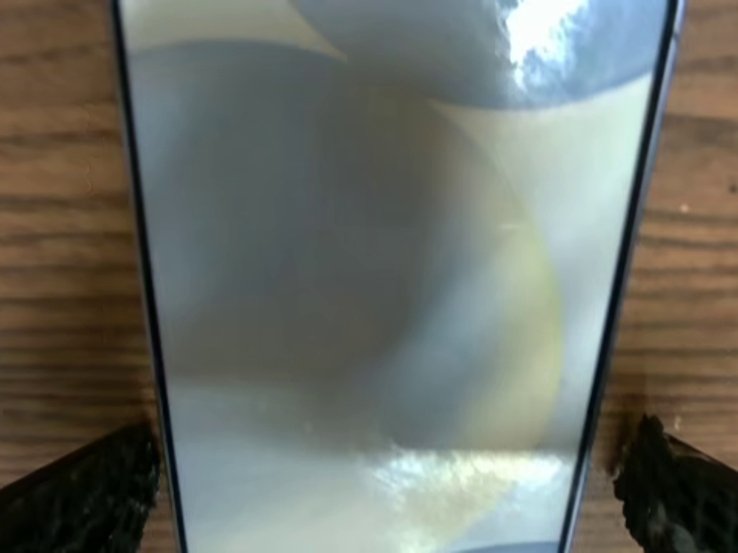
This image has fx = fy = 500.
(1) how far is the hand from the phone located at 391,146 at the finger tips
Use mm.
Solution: About 57 millimetres.
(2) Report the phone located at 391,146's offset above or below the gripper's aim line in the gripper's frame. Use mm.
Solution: Up: 56 millimetres.
